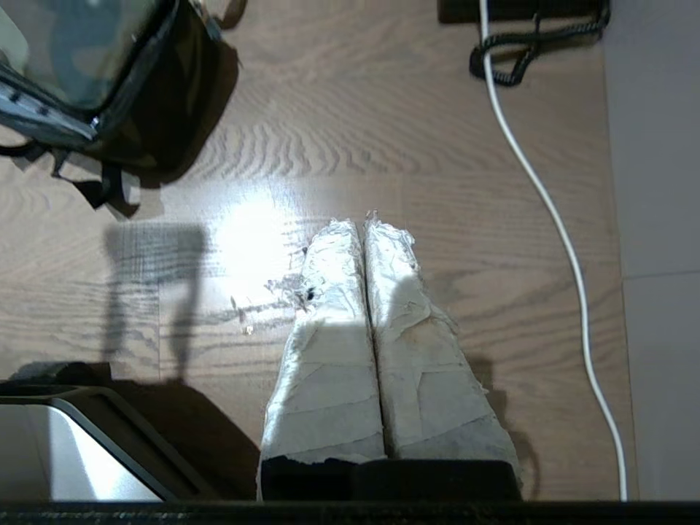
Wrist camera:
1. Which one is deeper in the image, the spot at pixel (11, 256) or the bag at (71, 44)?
The spot at pixel (11, 256).
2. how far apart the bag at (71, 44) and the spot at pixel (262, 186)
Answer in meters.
Roughly 0.262 m.
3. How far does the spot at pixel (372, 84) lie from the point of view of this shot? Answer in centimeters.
Roughly 63.8 cm.
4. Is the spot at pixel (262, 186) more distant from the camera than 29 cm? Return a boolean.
True
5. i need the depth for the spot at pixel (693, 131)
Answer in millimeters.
Roughly 491 mm.
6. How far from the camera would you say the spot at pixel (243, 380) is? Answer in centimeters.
Roughly 59.9 cm.
